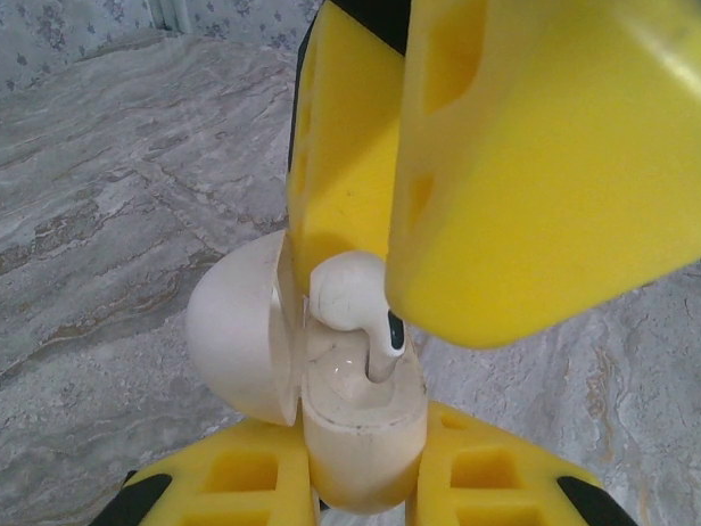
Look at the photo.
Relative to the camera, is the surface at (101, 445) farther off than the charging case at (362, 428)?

Yes.

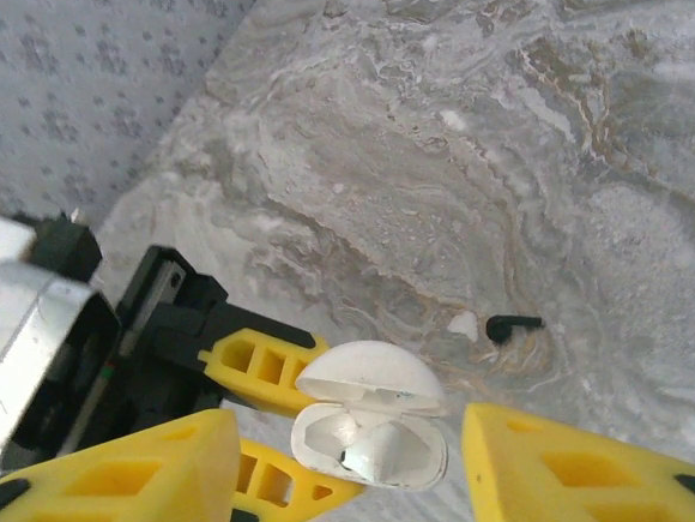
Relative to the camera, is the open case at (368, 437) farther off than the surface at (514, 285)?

No.

